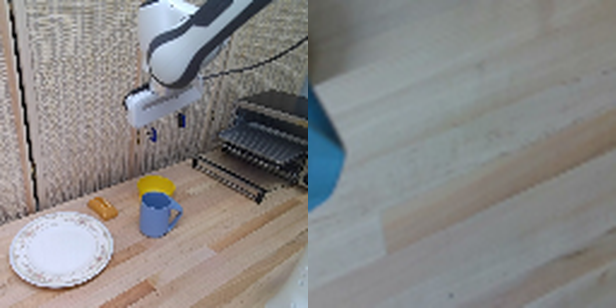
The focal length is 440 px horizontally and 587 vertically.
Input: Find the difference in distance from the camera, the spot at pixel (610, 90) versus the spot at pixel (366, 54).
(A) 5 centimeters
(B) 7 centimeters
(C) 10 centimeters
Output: (B) 7 centimeters
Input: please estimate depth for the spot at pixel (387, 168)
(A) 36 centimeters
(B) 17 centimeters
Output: (A) 36 centimeters
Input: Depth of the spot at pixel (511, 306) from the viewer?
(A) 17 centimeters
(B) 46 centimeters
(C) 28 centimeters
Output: (B) 46 centimeters
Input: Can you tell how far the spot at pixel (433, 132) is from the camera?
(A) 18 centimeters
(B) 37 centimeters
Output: (B) 37 centimeters
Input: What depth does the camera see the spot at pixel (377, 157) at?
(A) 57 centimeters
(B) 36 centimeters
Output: (B) 36 centimeters
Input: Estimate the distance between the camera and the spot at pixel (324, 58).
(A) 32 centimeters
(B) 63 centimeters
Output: (A) 32 centimeters
